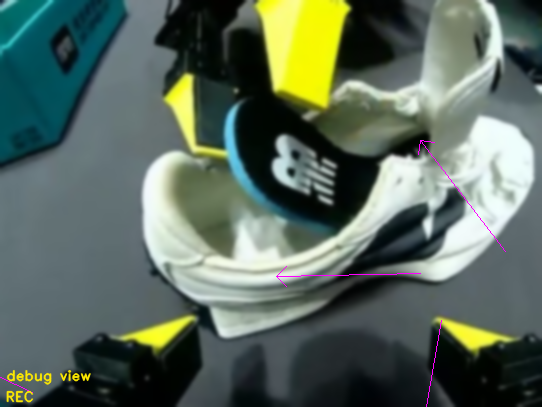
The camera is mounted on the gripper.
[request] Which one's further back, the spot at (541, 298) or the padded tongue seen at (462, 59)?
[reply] The spot at (541, 298).
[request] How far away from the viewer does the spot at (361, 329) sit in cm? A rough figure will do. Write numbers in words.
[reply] Nineteen centimetres.
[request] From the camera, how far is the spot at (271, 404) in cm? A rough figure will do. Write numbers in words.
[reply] Seventeen centimetres.
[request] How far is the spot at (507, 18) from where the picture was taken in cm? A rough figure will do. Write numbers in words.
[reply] One hundred ninety-one centimetres.
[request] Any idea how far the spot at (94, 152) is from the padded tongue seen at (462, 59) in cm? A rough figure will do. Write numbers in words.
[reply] Thirty-four centimetres.
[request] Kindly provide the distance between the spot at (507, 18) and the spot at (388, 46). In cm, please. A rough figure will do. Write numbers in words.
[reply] Two hundred eighty-four centimetres.
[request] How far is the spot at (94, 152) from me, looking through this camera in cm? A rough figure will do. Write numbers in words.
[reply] Thirty-one centimetres.
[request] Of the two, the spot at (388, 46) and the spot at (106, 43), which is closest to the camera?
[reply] The spot at (388, 46).
